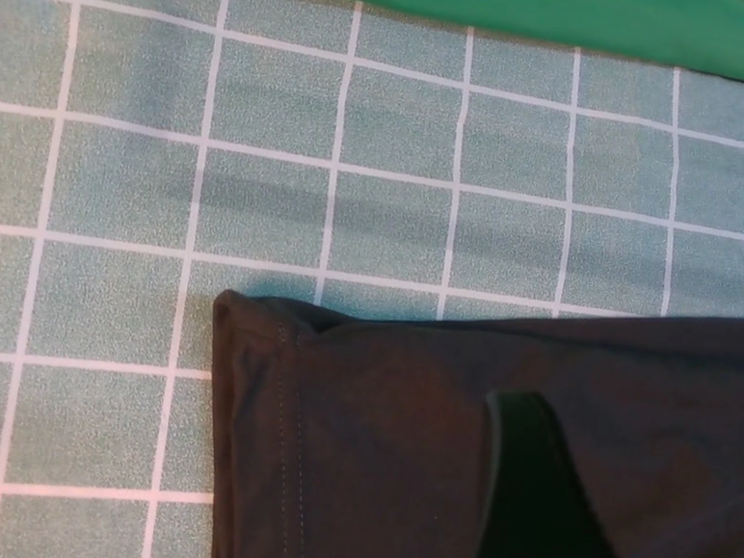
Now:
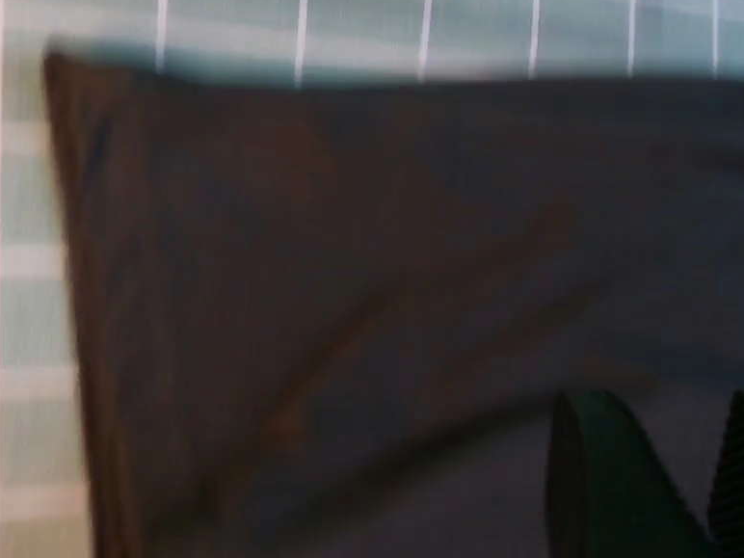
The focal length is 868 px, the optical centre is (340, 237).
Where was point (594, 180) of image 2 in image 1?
[721, 430]
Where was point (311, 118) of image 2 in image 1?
[450, 356]
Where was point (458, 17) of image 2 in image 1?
[592, 267]
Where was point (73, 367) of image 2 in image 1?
out of view
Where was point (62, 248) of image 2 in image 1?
[216, 466]
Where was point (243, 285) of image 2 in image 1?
[374, 513]
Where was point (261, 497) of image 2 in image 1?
out of view
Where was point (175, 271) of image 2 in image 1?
[314, 495]
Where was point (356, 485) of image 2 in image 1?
out of view
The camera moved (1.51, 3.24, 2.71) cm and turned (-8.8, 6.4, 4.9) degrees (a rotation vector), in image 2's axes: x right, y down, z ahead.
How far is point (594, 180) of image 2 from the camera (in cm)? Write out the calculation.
Match in image 1: (721, 430)
Lens distortion: small
Corrected for the turn = (721, 430) rotated by (8.8, -6.4, -4.9) degrees = (613, 262)
Shift in y = 262 - 180 = 82 px
Pixels from centre = 262 - 237 = 25 px
Depth = (focal length * move down - pixels from centre * move ahead) / shift = (868 * 3.24 - 25 * 2.71) / 82 = (2812.32 - 67.75) / 82 = 2744.57 / 82 = 33.5 cm
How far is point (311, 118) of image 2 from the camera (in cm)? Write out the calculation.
Match in image 1: (450, 356)
Lens distortion: small
Corrected for the turn = (450, 356) rotated by (8.8, -6.4, -4.9) degrees = (356, 216)
Shift in y = 216 - 118 = 98 px
Pixels from centre = 216 - 237 = -21 px
Depth = (focal length * move down - pixels from centre * move ahead) / shift = (868 * 3.24 - (-21) * 2.71) / 98 = (2812.32 - (-56.91)) / 98 = 2869.23 / 98 = 29.3 cm
